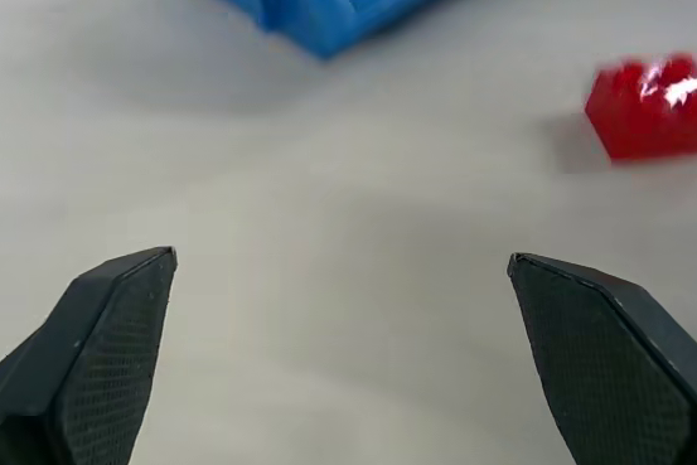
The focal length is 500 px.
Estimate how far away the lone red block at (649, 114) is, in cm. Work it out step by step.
Real size ≈ 3.5 cm
Endpoints: (644, 62), (654, 159)
Size in pixels = √((654 - 644)² + (159 - 62)²) = 98 px
Distance from the camera = focal length × real size / size in pixels = 500 × 3.5 / 98 = 17.9 cm
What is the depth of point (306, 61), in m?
0.242
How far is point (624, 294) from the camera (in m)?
0.072
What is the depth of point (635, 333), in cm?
6.6
